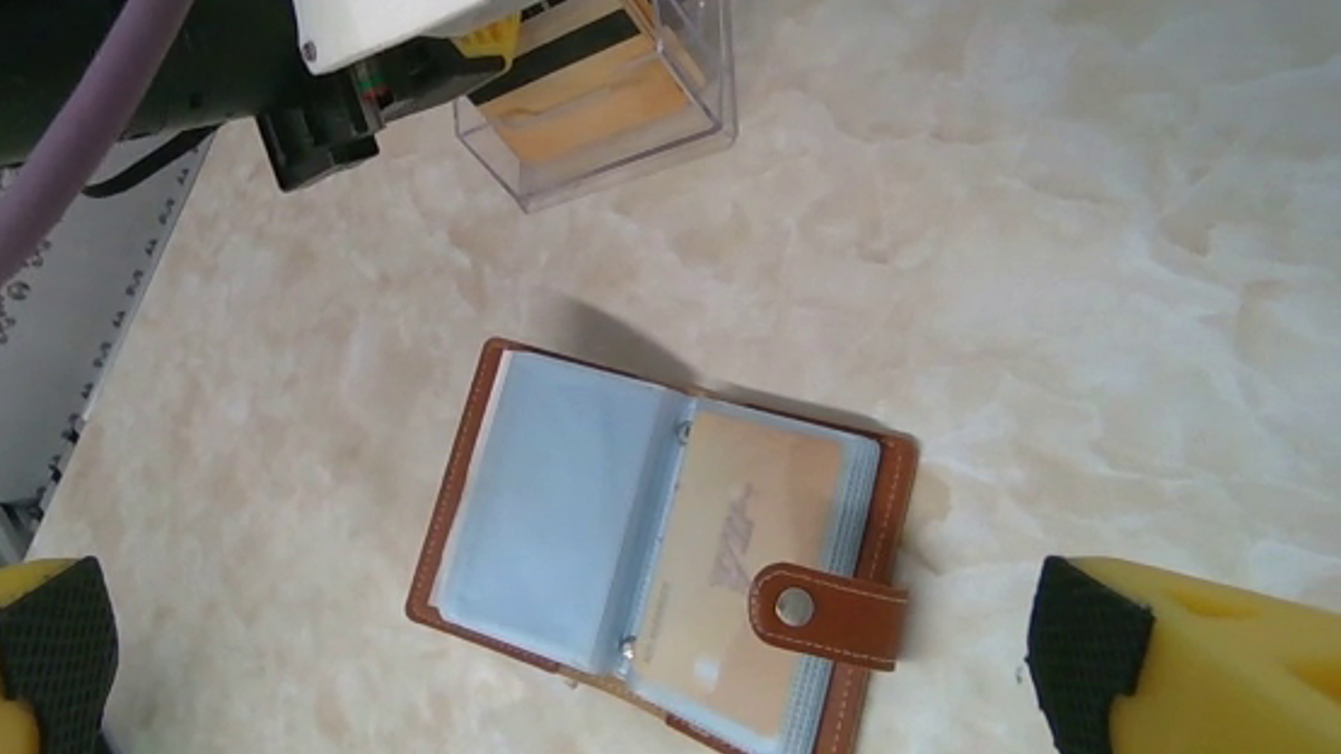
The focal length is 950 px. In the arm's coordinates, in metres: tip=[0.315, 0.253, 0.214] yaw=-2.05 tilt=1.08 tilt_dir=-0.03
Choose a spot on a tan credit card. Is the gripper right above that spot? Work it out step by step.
Tan credit card: at (757, 484)
Spot straight below the gripper: (1093, 671)
Error right in the image ≈ -0.080 m
Error up in the image ≈ 0.056 m
Image right, in the arm's axes = (cos(yaw), sin(yaw)) = (cos(-2.05), sin(-2.05)) = (-0.461, -0.887)
Image up, in the arm's axes = (-sin(yaw), cos(yaw)) = (0.887, -0.461)
Move = error right · image right + error up · image up = -0.080 · (-0.461, -0.887) + 0.056 · (0.887, -0.461) = (0.087, 0.045) m
New position = tip + move = (0.315, 0.253) + (0.087, 0.045) = (0.402, 0.298) m
Length of the move = √(0.087² + 0.045²) = 0.098 m
Lined up (within 0.02 m)? 0.098 ≥ 0.02, so no
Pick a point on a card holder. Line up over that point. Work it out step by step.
Card holder: at (672, 549)
Spot straight below the gripper: (1093, 671)
Error right in the image ≈ -0.112 m
Error up in the image ≈ 0.040 m
Image right, in the arm's axes = (cos(yaw), sin(yaw)) = (cos(-2.05), sin(-2.05)) = (-0.461, -0.887)
Image up, in the arm's axes = (-sin(yaw), cos(yaw)) = (0.887, -0.461)
Move = error right · image right + error up · image up = -0.112 · (-0.461, -0.887) + 0.040 · (0.887, -0.461) = (0.087, 0.081) m
New position = tip + move = (0.315, 0.253) + (0.087, 0.081) = (0.402, 0.334) m
Length of the move = √(0.087² + 0.081²) = 0.119 m
Lined up before moving (within 0.02 m)? 0.119 ≥ 0.02, so no
